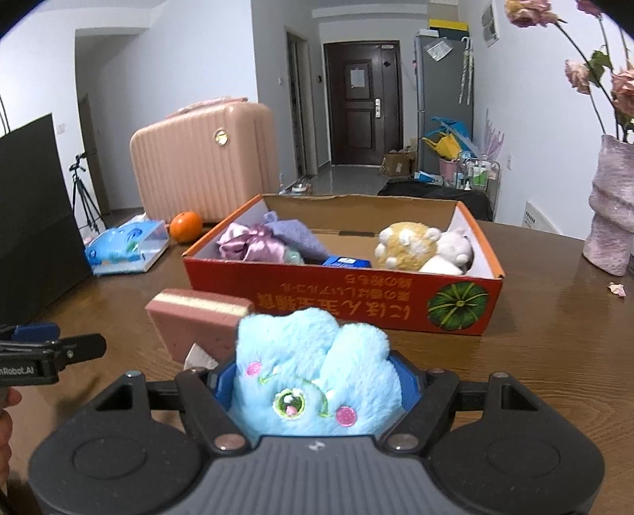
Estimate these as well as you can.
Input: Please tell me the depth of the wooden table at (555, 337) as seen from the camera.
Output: Around 0.24 metres.
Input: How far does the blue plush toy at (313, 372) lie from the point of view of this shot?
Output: Around 0.11 metres.
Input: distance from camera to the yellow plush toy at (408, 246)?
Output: Around 0.27 metres.
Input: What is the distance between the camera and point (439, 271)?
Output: Around 0.26 metres.
